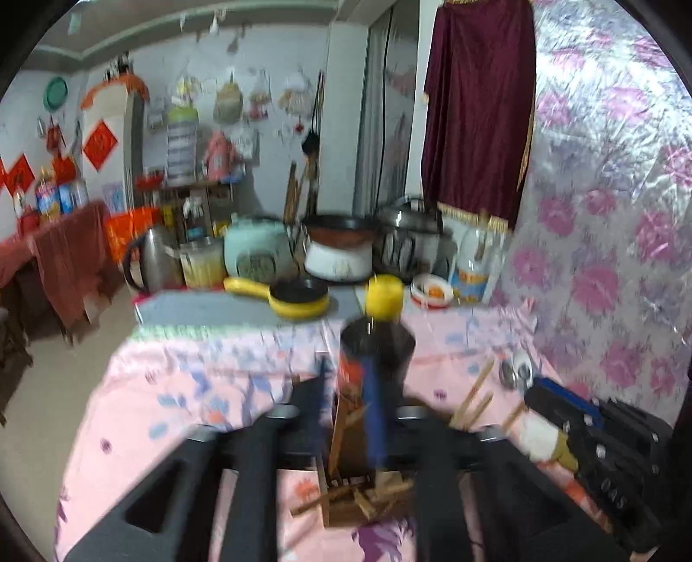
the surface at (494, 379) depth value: 0.469 metres.
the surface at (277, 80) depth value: 1.609 metres.
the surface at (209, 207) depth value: 1.714 metres.
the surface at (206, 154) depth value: 1.626 metres.
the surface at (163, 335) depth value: 0.505 metres.
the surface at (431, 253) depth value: 0.880 metres.
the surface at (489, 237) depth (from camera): 0.699 metres.
